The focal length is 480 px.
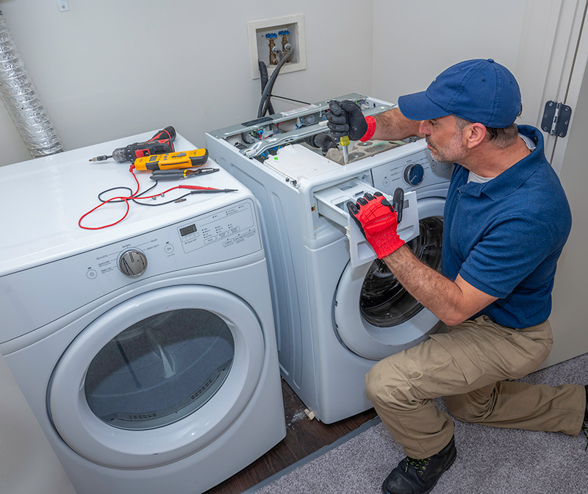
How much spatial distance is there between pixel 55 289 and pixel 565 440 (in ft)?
5.04

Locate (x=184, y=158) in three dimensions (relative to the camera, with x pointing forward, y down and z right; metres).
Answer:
(1.25, -0.23, -0.29)

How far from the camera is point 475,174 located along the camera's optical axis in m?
1.17

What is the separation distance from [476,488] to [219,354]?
857 millimetres

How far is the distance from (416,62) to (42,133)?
1289mm

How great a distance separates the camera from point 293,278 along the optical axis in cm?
139

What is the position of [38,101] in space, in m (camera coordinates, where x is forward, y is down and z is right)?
(1.38, -0.42, -0.74)

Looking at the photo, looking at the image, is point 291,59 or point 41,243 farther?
point 291,59

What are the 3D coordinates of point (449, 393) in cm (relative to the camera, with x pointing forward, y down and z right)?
(126, 39, 41)

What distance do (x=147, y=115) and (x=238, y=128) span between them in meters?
0.35

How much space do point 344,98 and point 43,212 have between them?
3.46ft

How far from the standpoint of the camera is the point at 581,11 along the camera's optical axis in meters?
1.10

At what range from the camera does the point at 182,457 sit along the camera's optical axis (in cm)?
129

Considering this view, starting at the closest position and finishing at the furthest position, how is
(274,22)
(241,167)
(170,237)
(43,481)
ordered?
(43,481), (170,237), (241,167), (274,22)

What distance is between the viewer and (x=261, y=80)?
173 cm

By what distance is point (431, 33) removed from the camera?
165cm

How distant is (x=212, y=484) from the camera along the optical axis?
4.67 feet

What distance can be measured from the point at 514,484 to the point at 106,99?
173 cm

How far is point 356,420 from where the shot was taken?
5.39 feet

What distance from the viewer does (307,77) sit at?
73.6 inches

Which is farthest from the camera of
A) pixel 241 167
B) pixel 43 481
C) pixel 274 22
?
pixel 274 22

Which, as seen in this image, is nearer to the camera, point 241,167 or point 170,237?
point 170,237

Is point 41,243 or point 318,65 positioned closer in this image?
point 41,243
